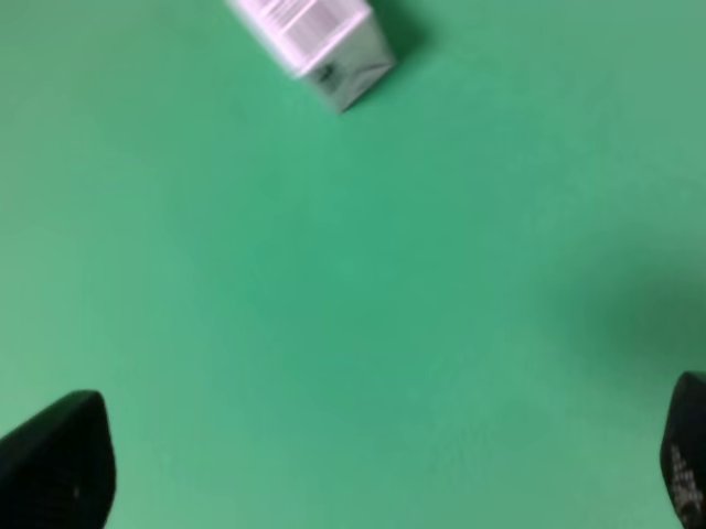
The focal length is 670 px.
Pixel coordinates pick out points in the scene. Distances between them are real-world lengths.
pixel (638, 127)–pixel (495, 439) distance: 166 millimetres.
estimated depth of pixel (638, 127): 327 millimetres.
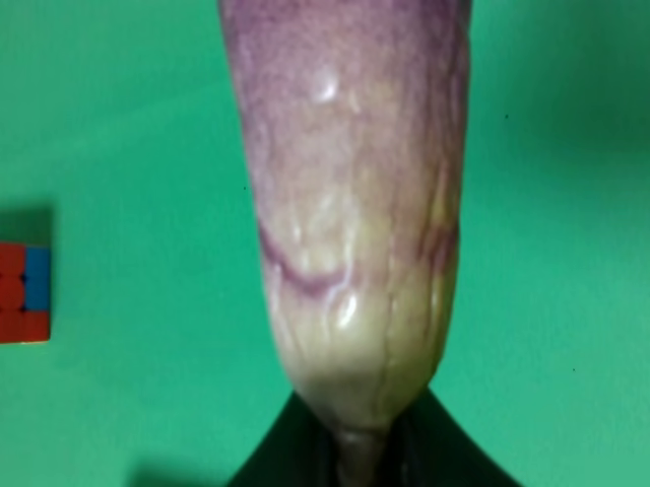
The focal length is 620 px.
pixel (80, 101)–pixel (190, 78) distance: 70 millimetres.
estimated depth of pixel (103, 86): 348 millimetres.
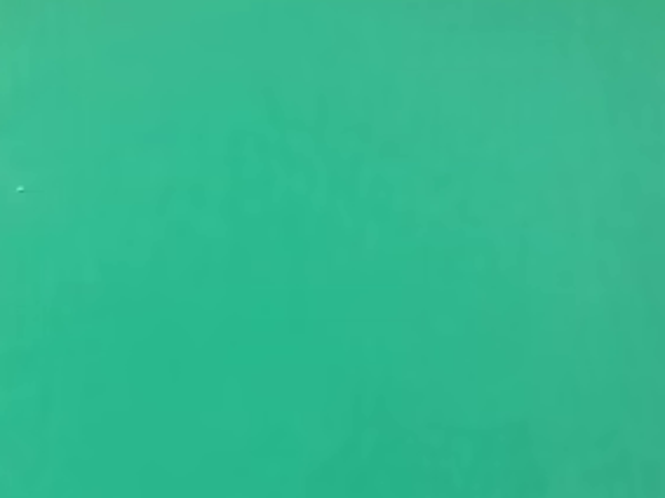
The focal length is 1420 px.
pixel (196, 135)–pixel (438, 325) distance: 110 millimetres.
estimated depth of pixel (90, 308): 431 millimetres.
